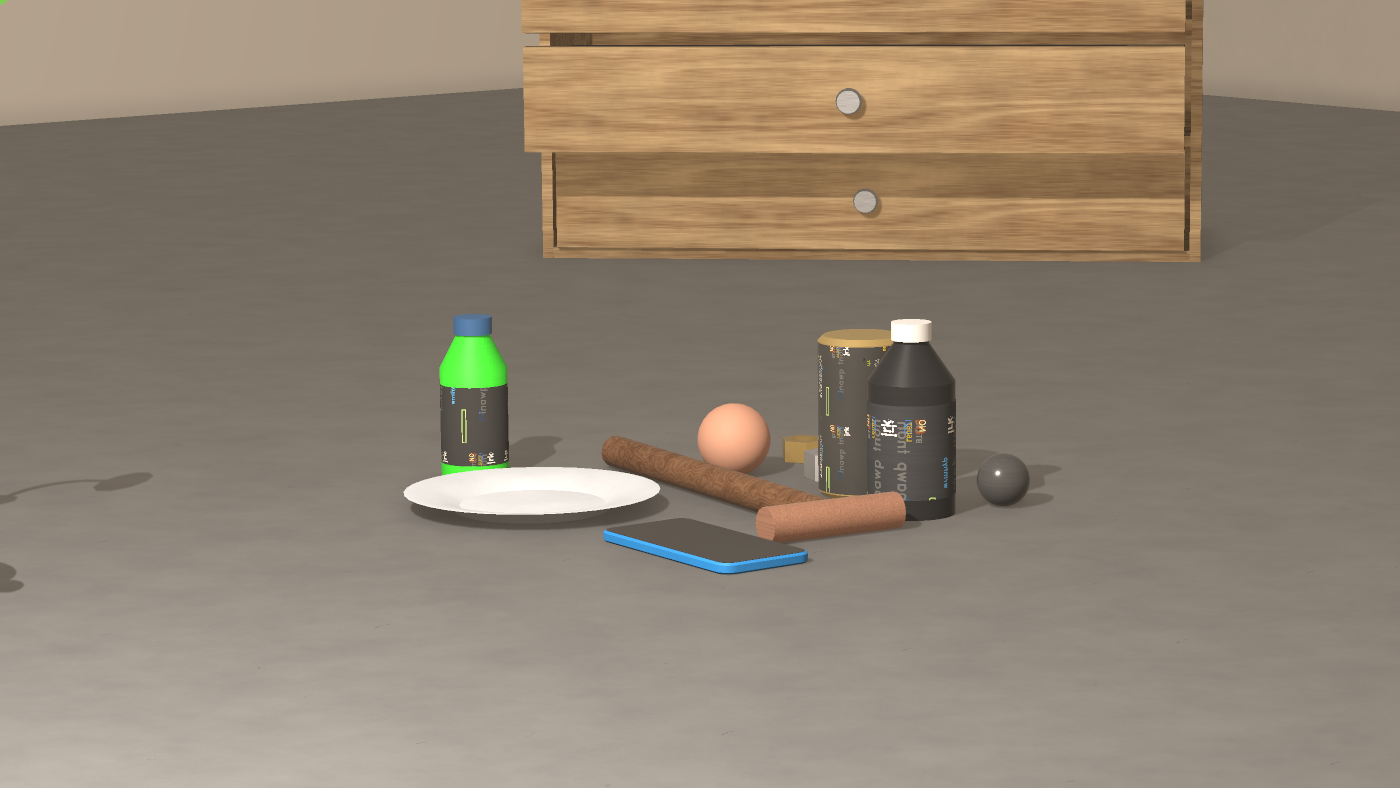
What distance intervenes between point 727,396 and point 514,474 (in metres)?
0.46

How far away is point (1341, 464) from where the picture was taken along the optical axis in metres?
3.06

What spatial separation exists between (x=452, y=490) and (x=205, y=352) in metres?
0.82

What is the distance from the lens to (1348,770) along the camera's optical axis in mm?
2142

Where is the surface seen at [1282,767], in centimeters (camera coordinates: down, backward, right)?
(20.6, -215.0, 32.1)

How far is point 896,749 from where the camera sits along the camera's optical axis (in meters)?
2.20

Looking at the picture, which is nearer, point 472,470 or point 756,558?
point 756,558

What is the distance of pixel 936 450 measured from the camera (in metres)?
2.85

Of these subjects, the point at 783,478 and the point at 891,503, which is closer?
the point at 891,503

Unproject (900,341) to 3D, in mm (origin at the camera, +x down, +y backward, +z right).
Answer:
(-38, -2849, 146)

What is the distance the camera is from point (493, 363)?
3.00m

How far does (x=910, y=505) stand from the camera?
2848 mm

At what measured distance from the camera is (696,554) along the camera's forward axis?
2698 mm

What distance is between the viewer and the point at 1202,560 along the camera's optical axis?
2.70 meters

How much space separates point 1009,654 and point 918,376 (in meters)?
0.45

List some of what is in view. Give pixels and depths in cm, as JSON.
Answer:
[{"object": "ball", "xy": [734, 438], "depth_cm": 300.4}]

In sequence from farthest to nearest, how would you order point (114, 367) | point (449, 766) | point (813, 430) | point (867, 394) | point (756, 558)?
point (114, 367) > point (813, 430) > point (867, 394) > point (756, 558) > point (449, 766)

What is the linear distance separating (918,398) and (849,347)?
94 millimetres
